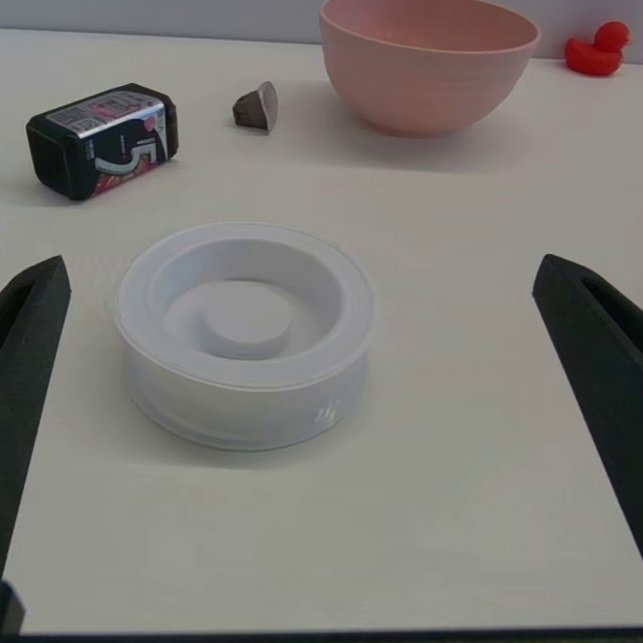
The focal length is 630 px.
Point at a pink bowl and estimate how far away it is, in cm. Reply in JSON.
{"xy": [427, 60], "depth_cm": 37.0}
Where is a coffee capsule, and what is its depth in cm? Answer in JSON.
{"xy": [258, 109], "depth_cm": 43.4}
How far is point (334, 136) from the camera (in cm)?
44.3
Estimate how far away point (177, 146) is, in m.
0.397
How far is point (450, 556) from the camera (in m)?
0.200
